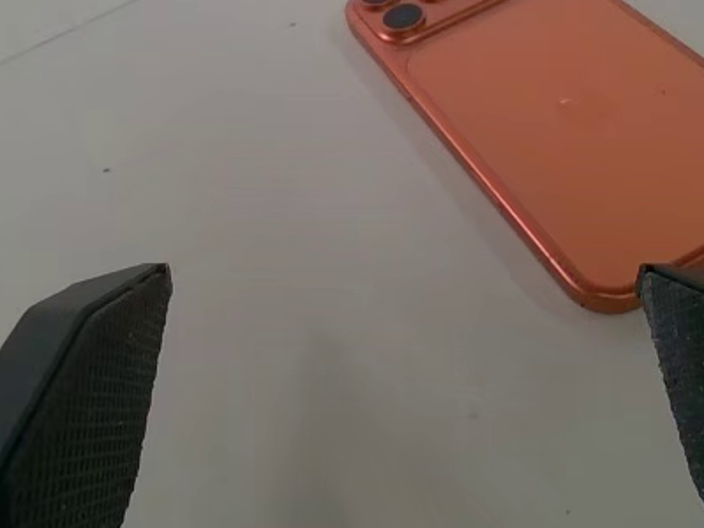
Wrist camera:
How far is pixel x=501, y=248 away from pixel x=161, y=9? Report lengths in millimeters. It comes to 193 millimetres.
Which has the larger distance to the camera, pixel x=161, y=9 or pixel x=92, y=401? Pixel x=161, y=9 is more distant.
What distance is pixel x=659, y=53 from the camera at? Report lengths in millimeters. About 200 millimetres from the camera.
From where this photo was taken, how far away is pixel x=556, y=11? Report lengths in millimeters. Approximately 223 millimetres.
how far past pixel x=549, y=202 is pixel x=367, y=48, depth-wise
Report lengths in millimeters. About 62 millimetres further away.
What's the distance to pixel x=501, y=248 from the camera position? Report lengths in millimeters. Around 176 millimetres.
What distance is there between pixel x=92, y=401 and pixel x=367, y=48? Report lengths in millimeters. 191 millimetres
